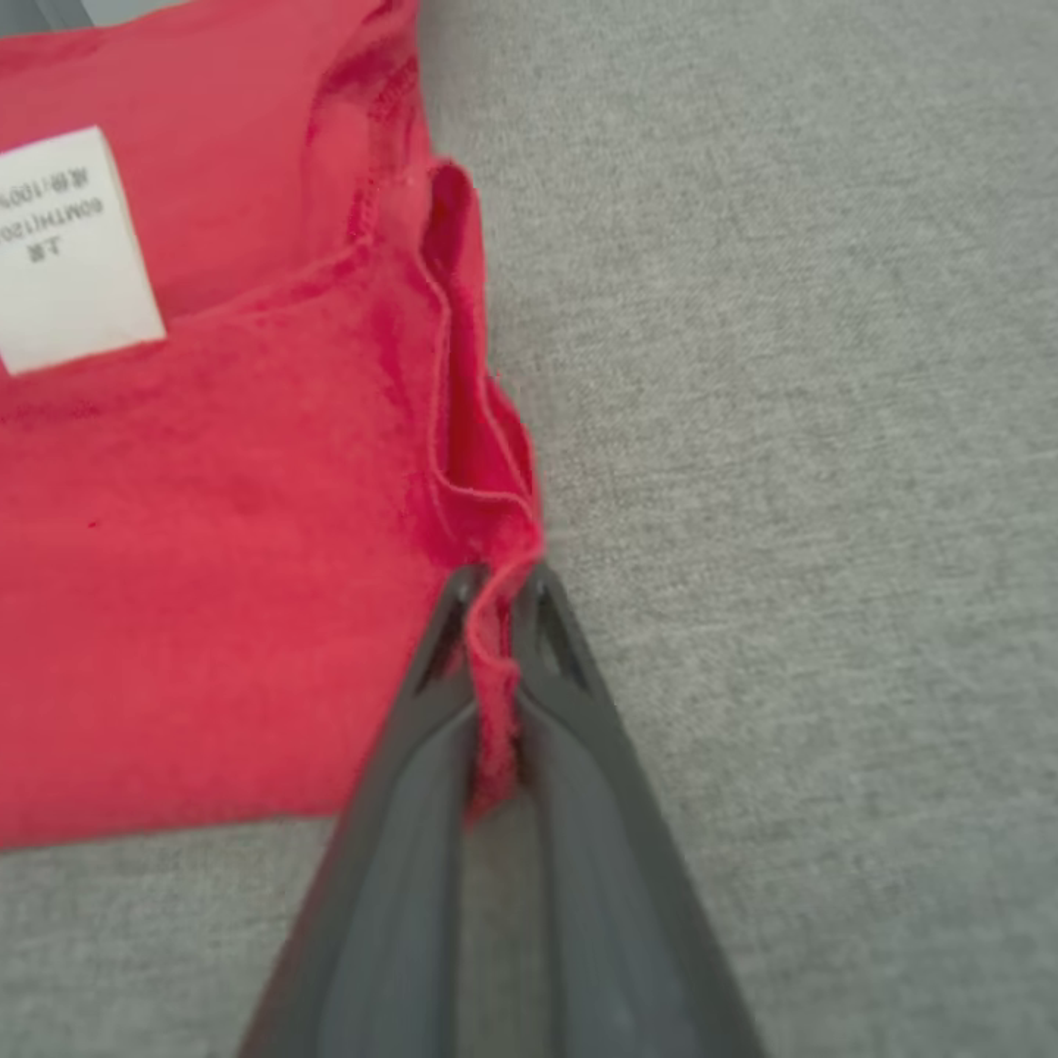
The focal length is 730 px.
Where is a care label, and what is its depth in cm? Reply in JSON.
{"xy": [38, 203], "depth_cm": 10.9}
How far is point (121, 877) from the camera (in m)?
0.090
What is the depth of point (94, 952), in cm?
8.6
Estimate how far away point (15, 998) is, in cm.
8.5
